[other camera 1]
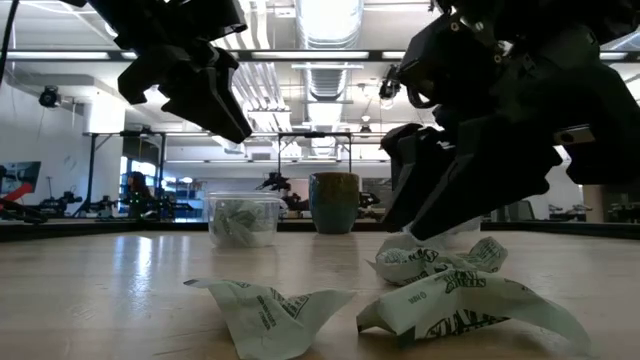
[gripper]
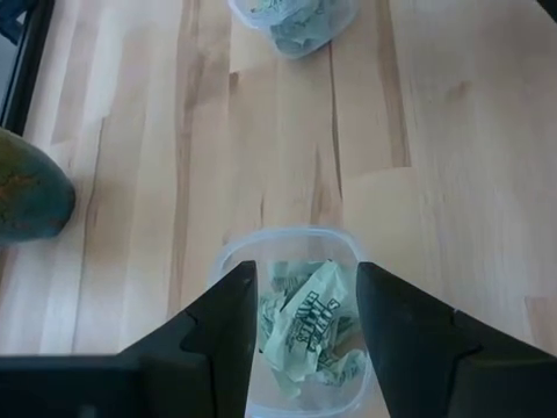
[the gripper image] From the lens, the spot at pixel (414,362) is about 2.8in away.
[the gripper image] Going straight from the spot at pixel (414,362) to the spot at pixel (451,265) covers 5.6in.
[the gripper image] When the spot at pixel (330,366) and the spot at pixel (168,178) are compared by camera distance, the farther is the spot at pixel (168,178).
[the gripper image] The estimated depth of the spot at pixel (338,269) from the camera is 7.5in.
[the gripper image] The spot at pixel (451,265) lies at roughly 7.8in from the camera.
